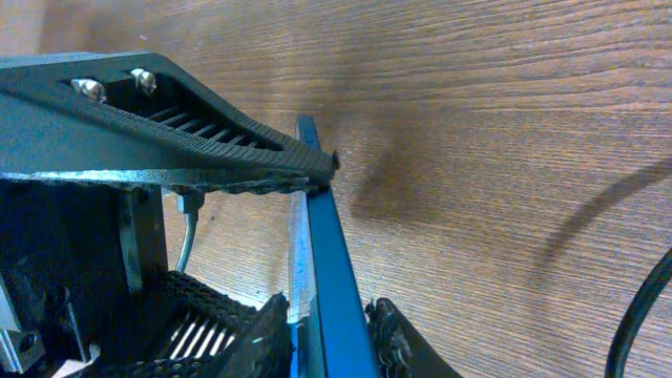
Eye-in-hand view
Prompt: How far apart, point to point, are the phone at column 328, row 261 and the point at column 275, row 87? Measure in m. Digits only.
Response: 0.202

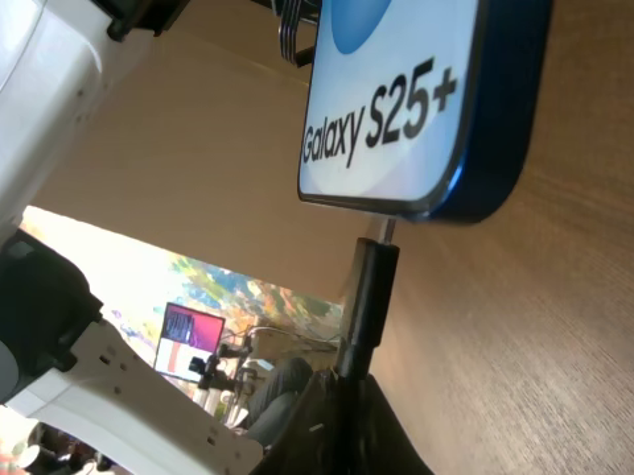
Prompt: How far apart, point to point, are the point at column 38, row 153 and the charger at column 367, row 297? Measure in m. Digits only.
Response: 0.226

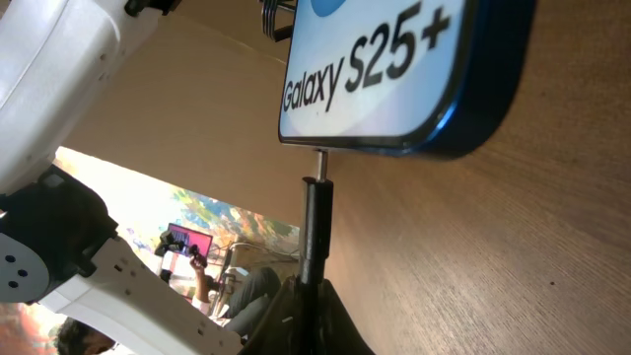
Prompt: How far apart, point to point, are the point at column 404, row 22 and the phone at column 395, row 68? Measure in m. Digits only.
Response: 0.006

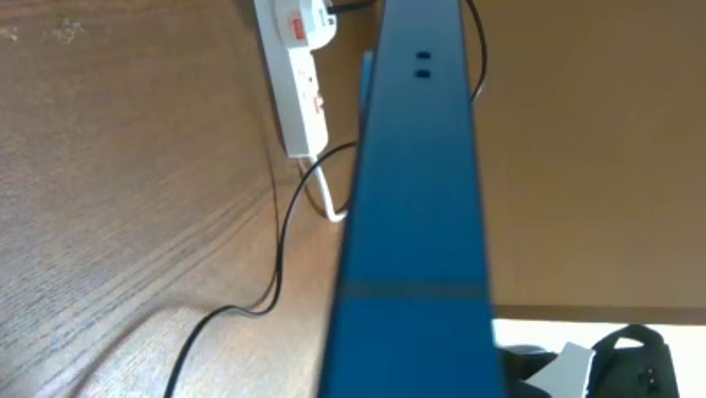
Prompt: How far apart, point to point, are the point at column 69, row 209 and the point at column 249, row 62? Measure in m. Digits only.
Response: 0.239

